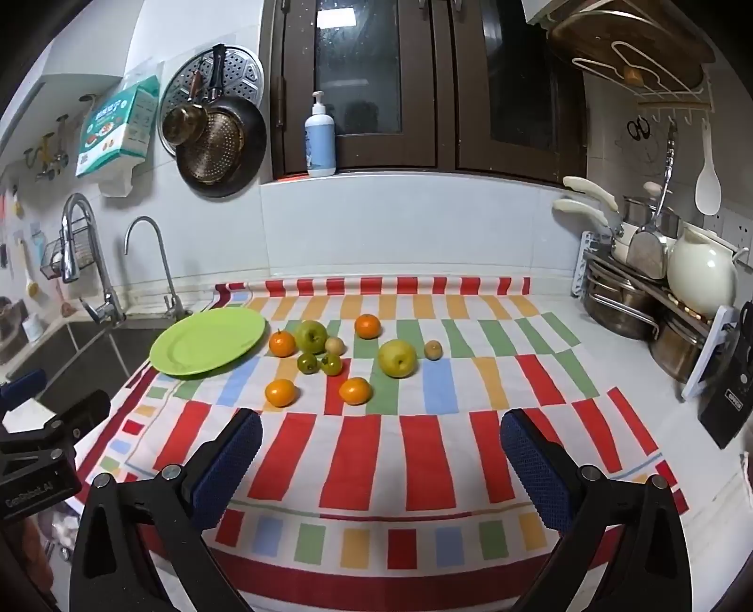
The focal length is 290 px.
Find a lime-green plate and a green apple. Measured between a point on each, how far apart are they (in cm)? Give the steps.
Lime-green plate: pixel (210, 338), depth ≈ 44.9 cm
Green apple: pixel (398, 358), depth ≈ 35.2 cm
Offset in the image plane ≈ 32.3 cm
Depth offset = 44.9 - 35.2 = 9.7 cm
Total distance = √(offset in the image plane² + depth offset²) = √(32.3² + 9.7²) = 33.7 cm
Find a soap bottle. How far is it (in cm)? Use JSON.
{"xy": [320, 126], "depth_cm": 45.9}
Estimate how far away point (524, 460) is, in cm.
8.1
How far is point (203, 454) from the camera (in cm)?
6.7
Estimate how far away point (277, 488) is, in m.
0.226
